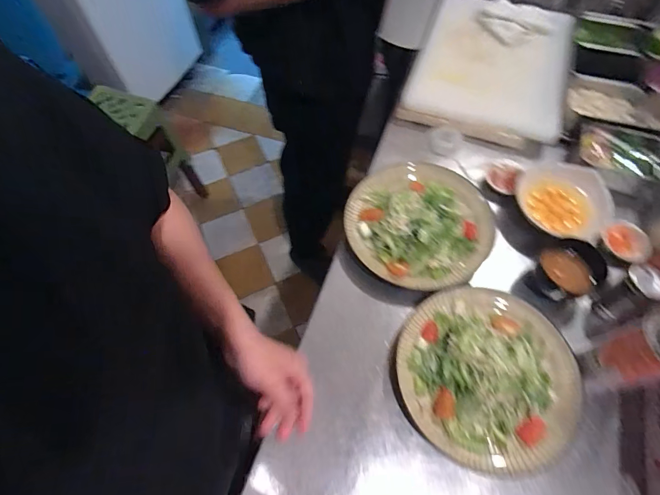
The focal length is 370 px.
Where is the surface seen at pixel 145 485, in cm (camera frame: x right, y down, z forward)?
(-16.5, 21.4, 33.5)

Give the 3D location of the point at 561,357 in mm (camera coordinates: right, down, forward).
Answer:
(321, 153, 518)

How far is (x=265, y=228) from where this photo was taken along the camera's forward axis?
1.57 meters

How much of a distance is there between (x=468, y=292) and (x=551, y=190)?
0.25 meters

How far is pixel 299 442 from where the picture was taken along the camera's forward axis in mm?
513

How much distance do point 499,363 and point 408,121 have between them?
0.50 metres

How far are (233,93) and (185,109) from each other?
0.25 metres

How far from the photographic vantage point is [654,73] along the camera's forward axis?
78.1cm

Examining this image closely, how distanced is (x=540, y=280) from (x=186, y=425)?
54.0 cm

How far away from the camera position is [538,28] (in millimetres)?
809

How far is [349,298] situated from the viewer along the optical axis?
59.7 centimetres

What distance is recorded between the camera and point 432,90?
2.750 feet

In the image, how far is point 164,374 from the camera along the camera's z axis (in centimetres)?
36.2

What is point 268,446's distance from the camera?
50.8cm

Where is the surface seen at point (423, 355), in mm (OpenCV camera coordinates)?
(133, 154, 531)

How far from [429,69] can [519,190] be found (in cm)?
36.9

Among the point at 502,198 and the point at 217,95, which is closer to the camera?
the point at 502,198

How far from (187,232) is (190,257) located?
29mm

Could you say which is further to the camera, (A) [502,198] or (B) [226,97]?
(B) [226,97]

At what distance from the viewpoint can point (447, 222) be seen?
586 mm

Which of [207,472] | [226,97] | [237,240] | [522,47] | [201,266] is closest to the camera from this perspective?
[207,472]

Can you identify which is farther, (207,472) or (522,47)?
(522,47)

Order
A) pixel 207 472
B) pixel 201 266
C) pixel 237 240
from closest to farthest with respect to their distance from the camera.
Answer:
pixel 207 472 → pixel 201 266 → pixel 237 240
